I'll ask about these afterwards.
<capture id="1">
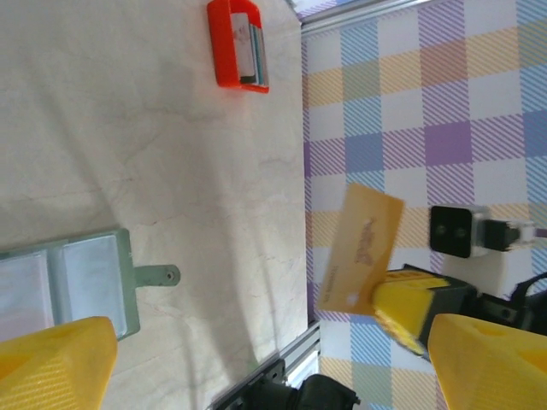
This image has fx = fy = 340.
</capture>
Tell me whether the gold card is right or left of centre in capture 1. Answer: right
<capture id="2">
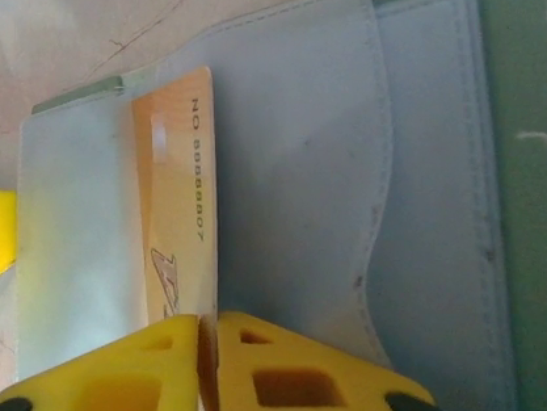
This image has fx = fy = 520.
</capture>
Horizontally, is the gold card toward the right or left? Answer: left
